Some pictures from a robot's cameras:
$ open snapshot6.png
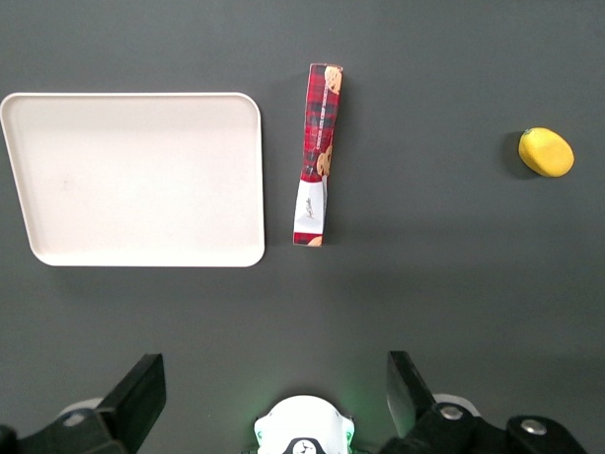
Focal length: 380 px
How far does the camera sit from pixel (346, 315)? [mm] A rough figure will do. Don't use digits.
six hundred twenty-four millimetres

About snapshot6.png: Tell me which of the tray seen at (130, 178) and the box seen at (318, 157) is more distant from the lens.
the tray

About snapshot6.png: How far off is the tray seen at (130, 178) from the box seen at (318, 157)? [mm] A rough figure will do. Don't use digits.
two hundred eighty-seven millimetres

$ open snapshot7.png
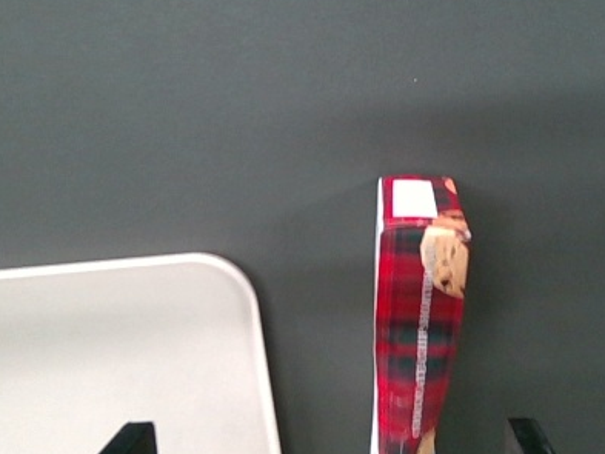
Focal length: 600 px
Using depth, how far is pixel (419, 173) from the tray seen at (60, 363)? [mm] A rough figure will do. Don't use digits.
two hundred forty millimetres

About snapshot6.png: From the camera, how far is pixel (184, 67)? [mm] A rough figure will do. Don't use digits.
five hundred seventeen millimetres

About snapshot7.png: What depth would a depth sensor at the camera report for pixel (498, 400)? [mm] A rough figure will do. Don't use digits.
three hundred sixty-two millimetres

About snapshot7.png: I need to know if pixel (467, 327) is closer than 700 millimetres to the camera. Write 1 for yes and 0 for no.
1

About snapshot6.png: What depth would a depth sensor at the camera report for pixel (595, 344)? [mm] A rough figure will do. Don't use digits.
six hundred thirty-eight millimetres

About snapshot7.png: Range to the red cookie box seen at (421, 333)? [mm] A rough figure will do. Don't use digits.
two hundred sixty-eight millimetres

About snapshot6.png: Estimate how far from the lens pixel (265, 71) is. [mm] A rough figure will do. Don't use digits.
five hundred seventeen millimetres

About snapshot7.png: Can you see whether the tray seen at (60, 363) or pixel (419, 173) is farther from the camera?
the tray seen at (60, 363)

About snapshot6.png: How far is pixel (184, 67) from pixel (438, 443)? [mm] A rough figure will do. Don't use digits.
five hundred forty millimetres

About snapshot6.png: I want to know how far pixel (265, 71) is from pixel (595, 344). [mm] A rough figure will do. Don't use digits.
six hundred eighty-seven millimetres

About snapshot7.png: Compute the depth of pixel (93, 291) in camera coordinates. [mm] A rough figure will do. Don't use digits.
three hundred fifty-six millimetres

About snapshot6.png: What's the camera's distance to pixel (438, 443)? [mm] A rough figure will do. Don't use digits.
eighty-nine millimetres

